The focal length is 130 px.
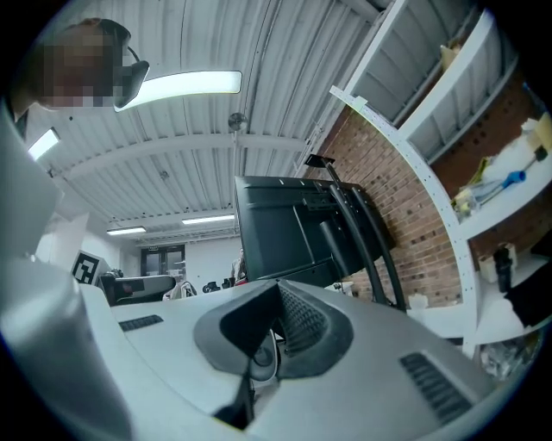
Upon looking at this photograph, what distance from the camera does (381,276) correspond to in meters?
1.040

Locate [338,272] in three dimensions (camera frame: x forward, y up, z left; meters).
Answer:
(0.574, -0.264, -0.301)

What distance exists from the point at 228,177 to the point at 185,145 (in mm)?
1013

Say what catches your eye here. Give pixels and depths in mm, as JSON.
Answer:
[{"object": "black stand tubes", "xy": [381, 246], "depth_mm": 635}]

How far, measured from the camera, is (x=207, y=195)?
8.469 ft

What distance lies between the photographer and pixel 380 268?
105.1cm

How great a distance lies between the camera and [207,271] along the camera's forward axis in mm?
3984

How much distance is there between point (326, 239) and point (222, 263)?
438.9 cm

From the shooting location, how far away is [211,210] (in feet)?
10.166

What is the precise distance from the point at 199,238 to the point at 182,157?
317.5cm

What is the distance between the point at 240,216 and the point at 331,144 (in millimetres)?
1569

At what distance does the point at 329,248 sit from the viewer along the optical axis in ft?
2.071

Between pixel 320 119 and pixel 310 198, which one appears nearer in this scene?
pixel 310 198

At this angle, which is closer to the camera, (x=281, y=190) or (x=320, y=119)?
(x=281, y=190)

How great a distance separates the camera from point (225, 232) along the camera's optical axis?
4.303 m

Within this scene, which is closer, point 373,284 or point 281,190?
point 373,284

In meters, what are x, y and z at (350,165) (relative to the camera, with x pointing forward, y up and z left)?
(1.282, 0.592, -0.824)

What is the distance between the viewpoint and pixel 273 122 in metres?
1.561
